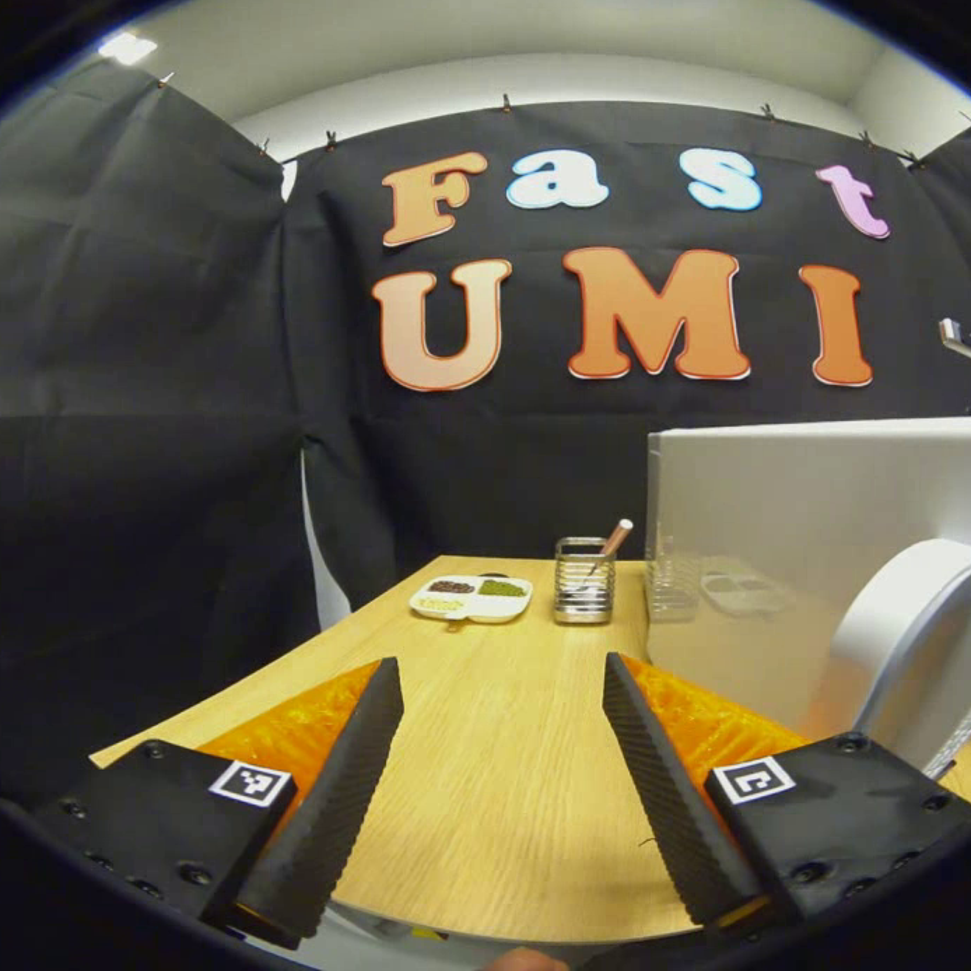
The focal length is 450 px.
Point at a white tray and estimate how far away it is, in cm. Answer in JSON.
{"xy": [477, 609], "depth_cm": 56.1}
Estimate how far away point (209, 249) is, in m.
0.695
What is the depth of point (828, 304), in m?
0.682
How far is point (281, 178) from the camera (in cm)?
93.3
